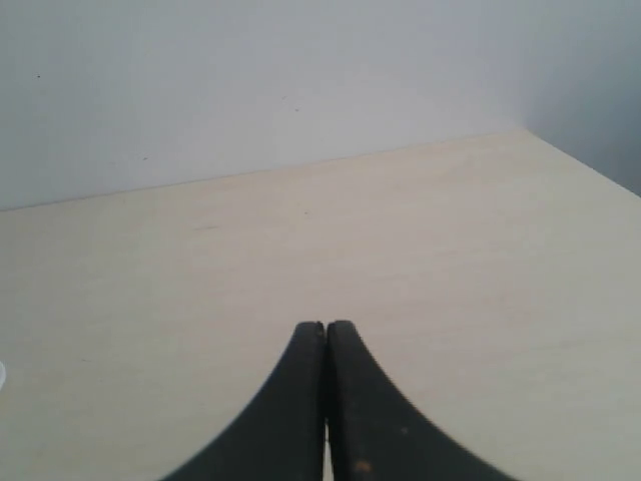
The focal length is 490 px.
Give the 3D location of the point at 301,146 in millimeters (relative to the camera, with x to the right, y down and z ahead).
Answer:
(-24, -101, 687)

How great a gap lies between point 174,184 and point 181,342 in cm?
32.0

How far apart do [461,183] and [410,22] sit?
21.1 cm

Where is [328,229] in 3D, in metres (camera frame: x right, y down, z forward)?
(0.010, 0.012, 0.537)

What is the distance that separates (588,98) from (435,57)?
25.3cm

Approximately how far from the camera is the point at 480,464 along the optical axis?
0.210 ft

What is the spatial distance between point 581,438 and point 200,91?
0.532 metres

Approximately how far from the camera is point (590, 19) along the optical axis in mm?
656

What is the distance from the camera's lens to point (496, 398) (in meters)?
0.335

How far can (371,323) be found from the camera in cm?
40.6

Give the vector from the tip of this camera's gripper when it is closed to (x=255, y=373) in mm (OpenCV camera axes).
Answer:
(-49, 82, 252)

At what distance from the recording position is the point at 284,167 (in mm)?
691

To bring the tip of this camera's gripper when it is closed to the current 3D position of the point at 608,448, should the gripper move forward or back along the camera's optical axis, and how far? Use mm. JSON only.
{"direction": "forward", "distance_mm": 178}

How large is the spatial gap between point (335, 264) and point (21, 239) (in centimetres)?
37.2

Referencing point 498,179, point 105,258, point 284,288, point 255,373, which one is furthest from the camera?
point 498,179

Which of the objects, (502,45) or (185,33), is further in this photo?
(502,45)

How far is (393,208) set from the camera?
0.564 metres

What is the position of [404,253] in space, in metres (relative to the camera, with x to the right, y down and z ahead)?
(0.084, 0.033, 0.487)

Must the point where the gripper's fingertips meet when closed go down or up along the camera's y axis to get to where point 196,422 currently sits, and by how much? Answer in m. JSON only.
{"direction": "down", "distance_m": 0.105}

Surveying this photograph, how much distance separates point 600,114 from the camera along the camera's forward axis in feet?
2.433

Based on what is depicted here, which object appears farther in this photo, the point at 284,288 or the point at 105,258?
the point at 105,258

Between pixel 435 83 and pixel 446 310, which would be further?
pixel 435 83

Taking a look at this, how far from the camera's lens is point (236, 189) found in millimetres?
643

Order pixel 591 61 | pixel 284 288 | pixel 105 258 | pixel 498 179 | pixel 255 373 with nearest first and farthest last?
pixel 255 373 → pixel 284 288 → pixel 105 258 → pixel 498 179 → pixel 591 61

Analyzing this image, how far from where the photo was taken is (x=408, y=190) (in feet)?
1.957

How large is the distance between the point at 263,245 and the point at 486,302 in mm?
230

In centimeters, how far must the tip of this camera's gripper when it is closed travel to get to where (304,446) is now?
5.2
